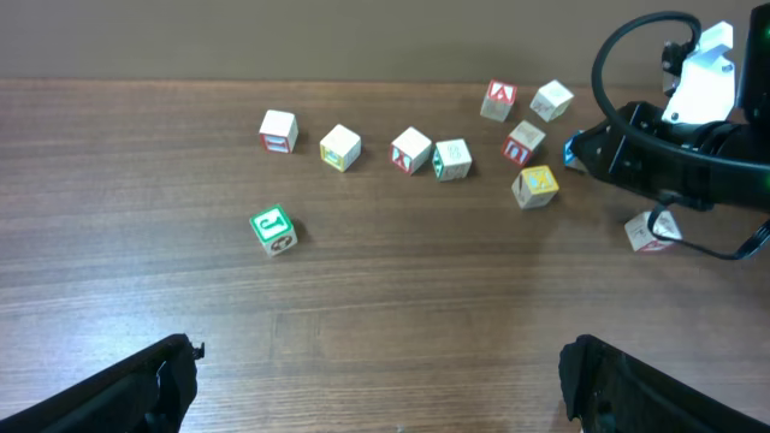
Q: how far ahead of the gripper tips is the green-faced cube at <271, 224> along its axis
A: The along-axis distance from the fingertips to the green-faced cube at <271, 224> works out to 23.7 cm.
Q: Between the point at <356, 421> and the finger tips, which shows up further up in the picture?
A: The finger tips are further up in the picture.
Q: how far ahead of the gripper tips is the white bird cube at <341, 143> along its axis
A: The along-axis distance from the fingertips to the white bird cube at <341, 143> works out to 31.4 cm.
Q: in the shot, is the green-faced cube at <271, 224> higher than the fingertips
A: Yes.
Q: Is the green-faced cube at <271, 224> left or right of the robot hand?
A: Relative to my fingers, the green-faced cube at <271, 224> is on my left.
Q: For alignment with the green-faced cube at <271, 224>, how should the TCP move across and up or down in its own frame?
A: To line the gripper up with the green-faced cube at <271, 224> in its own frame, it should move 10.1 cm to the left and 8.6 cm down.
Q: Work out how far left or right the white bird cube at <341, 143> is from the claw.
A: The lateral move that lines the hand up with the white bird cube at <341, 143> is 4.5 cm to the left.
